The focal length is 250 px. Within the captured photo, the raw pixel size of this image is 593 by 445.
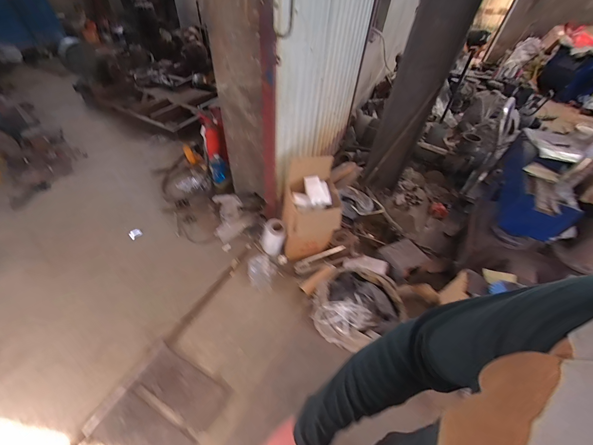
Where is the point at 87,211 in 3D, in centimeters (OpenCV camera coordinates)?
(-157.8, -8.0, 192.5)

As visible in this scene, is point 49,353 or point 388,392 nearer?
point 388,392

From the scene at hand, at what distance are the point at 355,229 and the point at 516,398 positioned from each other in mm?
1689

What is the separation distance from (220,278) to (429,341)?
1416mm

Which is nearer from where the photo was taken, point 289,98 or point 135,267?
point 289,98

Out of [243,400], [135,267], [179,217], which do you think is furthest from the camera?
[179,217]

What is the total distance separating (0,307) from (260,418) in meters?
1.585

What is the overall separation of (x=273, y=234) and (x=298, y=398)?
890 millimetres

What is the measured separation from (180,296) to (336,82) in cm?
181.8

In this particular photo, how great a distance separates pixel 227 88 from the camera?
1443 millimetres

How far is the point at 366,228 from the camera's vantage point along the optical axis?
1.974 metres

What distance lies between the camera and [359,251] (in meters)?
1.820

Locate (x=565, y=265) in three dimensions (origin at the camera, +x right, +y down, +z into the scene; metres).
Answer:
(1.414, 0.224, 1.337)

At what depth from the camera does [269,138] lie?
1.450 m

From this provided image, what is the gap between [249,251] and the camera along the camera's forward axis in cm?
173.8

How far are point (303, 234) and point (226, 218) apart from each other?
1.945 ft

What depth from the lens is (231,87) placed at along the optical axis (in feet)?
4.675

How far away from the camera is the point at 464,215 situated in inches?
83.00

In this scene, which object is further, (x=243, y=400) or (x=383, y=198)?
(x=383, y=198)

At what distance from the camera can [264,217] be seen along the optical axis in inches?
73.03

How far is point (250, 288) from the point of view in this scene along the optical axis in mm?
1595

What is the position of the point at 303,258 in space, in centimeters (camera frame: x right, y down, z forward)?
(5.0, 24.4, 173.2)

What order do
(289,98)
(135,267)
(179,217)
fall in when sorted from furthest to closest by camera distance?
(179,217)
(135,267)
(289,98)
